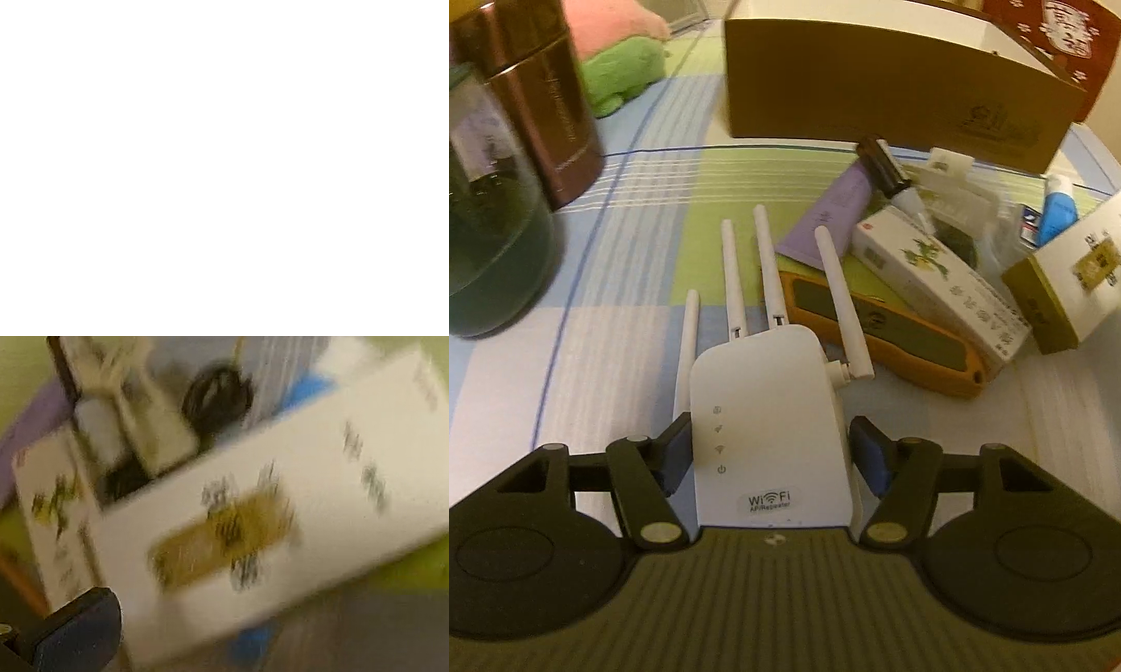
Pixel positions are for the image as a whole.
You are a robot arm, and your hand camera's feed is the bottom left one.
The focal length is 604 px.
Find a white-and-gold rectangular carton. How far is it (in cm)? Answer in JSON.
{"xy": [301, 505], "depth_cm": 19.3}
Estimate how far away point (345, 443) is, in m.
0.193
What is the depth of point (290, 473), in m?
0.196
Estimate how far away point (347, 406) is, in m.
0.196
